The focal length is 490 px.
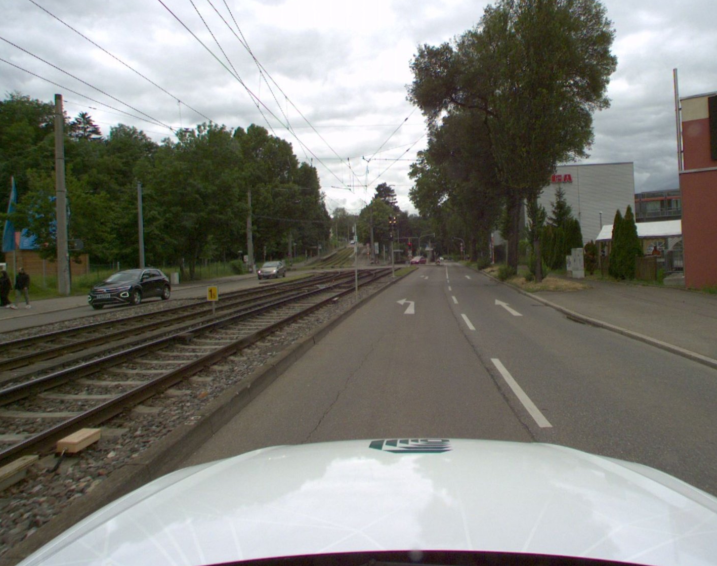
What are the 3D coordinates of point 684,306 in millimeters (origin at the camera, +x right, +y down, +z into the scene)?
(8442, 593, 11970)

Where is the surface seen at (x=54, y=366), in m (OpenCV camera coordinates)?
(-4.39, 1.19, 7.75)

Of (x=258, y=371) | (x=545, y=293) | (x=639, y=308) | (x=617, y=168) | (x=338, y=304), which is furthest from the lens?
(x=617, y=168)

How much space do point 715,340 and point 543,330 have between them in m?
3.15

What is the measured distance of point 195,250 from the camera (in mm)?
47801

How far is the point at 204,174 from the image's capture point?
143 ft

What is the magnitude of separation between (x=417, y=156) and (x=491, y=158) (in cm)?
4499

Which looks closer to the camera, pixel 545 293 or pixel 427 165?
pixel 545 293

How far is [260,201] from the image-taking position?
71772 millimetres

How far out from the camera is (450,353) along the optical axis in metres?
7.78

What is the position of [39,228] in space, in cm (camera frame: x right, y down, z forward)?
(-1781, -314, 2940)

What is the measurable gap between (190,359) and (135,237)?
3298cm

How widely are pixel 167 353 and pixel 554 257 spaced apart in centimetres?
3070

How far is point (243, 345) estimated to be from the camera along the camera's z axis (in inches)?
356

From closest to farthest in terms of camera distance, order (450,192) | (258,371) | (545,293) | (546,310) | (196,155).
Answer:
(258,371) → (546,310) → (545,293) → (196,155) → (450,192)

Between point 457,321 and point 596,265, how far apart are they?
16965 millimetres

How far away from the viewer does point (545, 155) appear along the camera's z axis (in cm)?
2014

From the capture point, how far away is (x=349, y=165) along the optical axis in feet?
98.7

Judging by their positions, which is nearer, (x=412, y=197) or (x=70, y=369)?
(x=70, y=369)

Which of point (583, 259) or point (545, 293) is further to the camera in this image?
point (583, 259)

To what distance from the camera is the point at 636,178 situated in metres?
59.8

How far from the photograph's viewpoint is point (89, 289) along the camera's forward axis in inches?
1482

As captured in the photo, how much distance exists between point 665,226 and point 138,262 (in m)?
36.8
